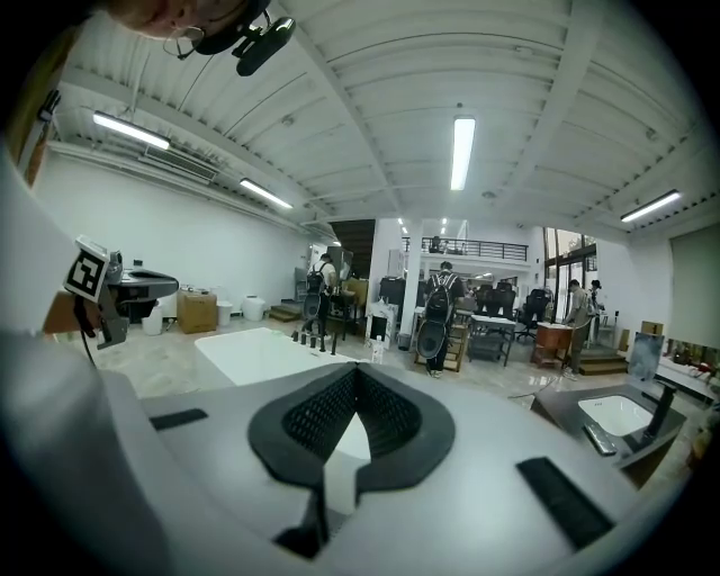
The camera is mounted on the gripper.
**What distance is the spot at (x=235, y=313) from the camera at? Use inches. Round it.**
138

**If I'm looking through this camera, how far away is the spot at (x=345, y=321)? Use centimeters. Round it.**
335

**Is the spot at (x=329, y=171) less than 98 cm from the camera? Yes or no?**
No.

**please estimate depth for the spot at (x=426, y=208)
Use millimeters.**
3047

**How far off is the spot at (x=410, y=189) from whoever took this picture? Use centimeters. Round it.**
268

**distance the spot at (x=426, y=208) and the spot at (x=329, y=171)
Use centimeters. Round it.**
194

